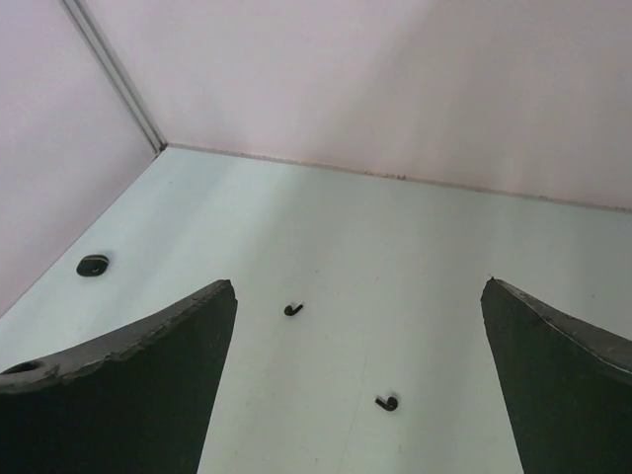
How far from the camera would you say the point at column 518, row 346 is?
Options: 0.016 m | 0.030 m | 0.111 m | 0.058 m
0.111 m
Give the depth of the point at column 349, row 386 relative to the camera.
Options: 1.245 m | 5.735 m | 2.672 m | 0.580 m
0.580 m
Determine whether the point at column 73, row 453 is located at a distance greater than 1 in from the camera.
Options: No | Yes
Yes
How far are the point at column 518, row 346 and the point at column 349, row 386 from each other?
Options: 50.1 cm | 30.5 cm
50.1 cm
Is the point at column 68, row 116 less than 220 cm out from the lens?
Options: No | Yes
Yes
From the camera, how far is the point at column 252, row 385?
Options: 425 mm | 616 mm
616 mm
